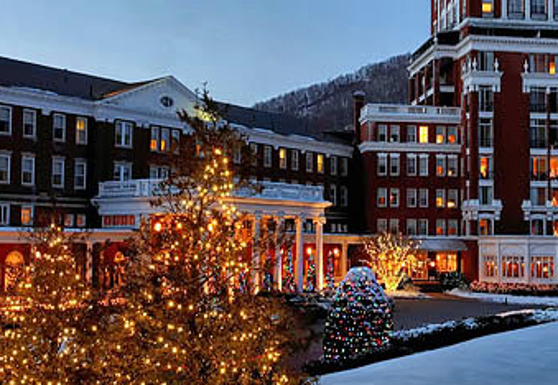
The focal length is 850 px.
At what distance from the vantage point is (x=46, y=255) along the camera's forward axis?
18213 millimetres

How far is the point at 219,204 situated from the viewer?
14925 mm

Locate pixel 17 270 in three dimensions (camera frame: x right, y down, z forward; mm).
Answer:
(-6574, 1952, 22115)

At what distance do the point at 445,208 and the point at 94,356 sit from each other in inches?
2310

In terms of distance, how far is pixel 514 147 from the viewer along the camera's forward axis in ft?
219

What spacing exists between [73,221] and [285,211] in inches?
514

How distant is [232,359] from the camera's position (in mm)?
12921

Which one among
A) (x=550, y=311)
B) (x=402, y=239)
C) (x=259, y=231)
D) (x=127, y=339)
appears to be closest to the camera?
(x=127, y=339)

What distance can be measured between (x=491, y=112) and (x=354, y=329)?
1798 inches

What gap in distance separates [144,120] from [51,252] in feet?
130

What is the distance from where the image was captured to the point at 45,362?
16589 millimetres

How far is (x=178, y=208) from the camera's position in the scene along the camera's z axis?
1466cm

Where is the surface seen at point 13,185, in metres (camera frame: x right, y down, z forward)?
(-15.25, -0.47, 50.36)

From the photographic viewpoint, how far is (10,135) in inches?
1976

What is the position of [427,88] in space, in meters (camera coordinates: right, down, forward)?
(13.36, -9.42, 75.44)

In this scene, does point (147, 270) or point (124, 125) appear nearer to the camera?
point (147, 270)

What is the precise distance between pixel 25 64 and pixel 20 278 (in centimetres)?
3853

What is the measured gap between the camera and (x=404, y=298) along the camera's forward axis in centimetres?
5500

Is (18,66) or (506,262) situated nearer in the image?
(18,66)

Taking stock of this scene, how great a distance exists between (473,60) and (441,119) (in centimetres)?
643

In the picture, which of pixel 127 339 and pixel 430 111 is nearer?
pixel 127 339

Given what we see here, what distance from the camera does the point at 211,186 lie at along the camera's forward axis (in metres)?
14.2

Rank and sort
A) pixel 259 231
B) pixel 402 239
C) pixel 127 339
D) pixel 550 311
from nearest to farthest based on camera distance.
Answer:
1. pixel 127 339
2. pixel 550 311
3. pixel 259 231
4. pixel 402 239
